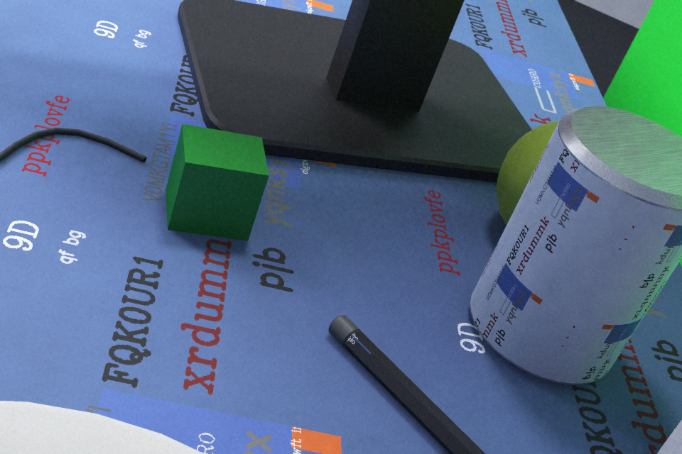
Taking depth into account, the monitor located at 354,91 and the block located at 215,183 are 0.17 meters apart.
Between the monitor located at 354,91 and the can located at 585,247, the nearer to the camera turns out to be the can.
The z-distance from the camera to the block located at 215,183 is 0.45 meters.
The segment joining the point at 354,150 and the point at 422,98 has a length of 0.08 meters.
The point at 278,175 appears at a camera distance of 0.53 meters.
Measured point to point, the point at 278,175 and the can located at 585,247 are 0.18 meters apart.
